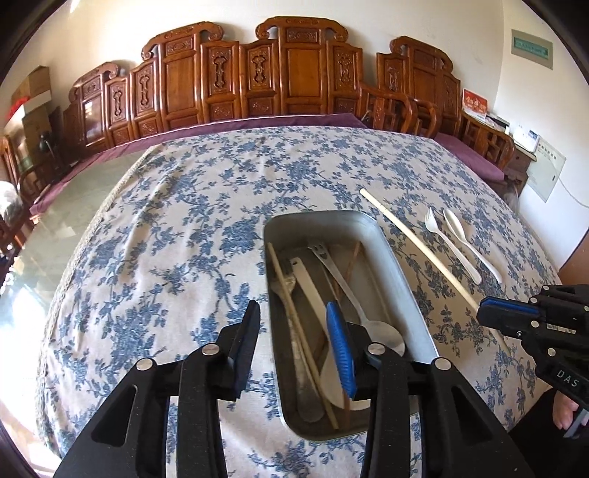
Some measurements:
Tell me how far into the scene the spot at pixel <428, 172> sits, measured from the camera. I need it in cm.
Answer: 45.4 cm.
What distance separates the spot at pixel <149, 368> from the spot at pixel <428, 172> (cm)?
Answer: 59.0 cm.
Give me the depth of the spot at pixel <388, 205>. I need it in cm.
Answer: 34.9 cm.
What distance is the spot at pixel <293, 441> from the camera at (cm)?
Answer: 13.6 cm.
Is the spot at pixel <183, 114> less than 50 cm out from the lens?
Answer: No.
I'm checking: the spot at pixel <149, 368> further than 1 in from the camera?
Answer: Yes.
